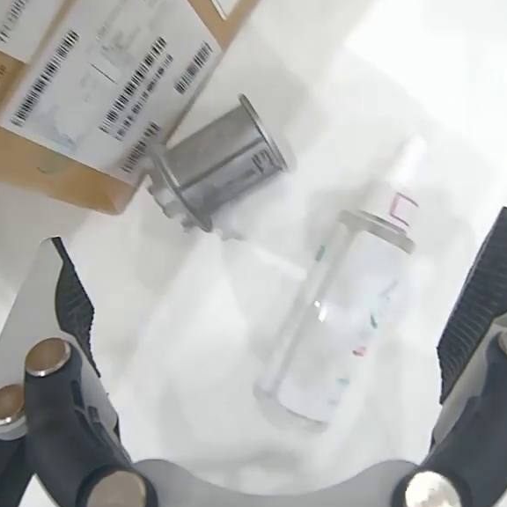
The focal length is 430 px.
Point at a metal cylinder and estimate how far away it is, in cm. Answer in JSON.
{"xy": [223, 161], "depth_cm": 21.4}
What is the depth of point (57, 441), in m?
0.066
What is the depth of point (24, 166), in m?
0.203
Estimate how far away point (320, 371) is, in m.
0.188
